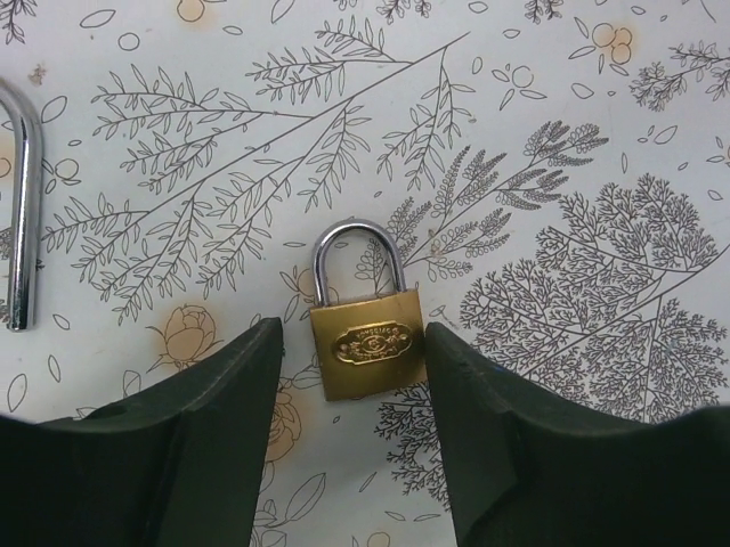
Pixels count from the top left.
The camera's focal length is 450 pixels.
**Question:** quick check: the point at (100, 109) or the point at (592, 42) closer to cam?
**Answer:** the point at (100, 109)

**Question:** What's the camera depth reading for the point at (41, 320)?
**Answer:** roughly 5.6 inches

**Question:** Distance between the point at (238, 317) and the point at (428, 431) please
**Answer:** roughly 3.1 inches

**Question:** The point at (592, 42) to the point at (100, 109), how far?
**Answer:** roughly 6.9 inches

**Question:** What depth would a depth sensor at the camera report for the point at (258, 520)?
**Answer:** roughly 6.1 inches

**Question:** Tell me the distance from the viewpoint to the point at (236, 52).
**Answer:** roughly 5.8 inches

